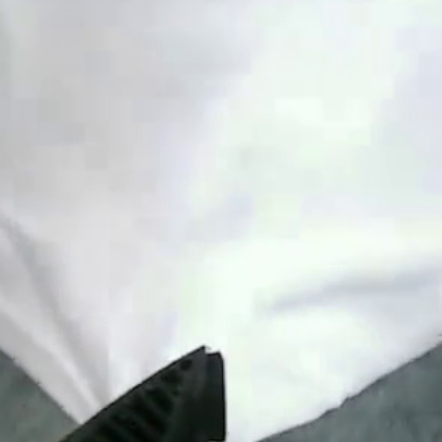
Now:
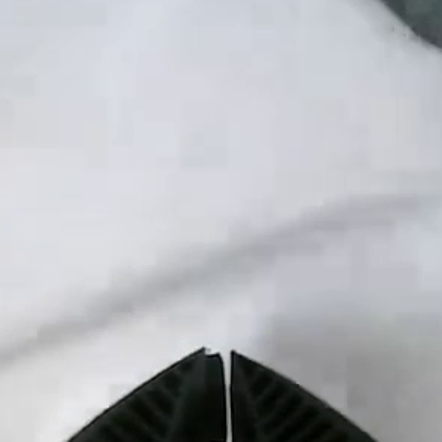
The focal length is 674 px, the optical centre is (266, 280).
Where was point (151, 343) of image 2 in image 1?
[366, 157]
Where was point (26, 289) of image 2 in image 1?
[291, 105]
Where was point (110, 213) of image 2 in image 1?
[365, 54]
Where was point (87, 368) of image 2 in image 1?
[315, 173]
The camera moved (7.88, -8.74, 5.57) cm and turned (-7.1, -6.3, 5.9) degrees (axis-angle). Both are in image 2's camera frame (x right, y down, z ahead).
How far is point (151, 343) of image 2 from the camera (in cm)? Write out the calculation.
Match in image 1: (366, 157)
Lens distortion: small
Corrected for the turn = (366, 157) rotated by (7.1, 6.3, -5.9) degrees = (429, 50)
Parallax in y = 50 - 343 = -293 px
Pixels from centre = 50 - 280 = -230 px
Depth = (focal length · move down - pixels from centre · move ahead) / parallax = (674 · (-8.74) - (-230) · 5.57) / (-293) = (-5890.76 - (-1281.1)) / (-293) = -4609.66 / (-293) = 15.7 cm
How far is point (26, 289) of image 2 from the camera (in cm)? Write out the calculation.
Match in image 1: (291, 105)
Lens distortion: small
Corrected for the turn = (291, 105) rotated by (7.1, 6.3, -5.9) degrees = (345, 5)
Parallax in x = 345 - 26 = 319 px
Pixels from centre = 345 - 266 = 79 px
Depth = (focal length · move right - pixels from centre · move ahead) / parallax = (674 · 7.88 - 79 · 5.57) / 319 = (5311.12 - 440.03) / 319 = 4871.09 / 319 = 15.3 cm
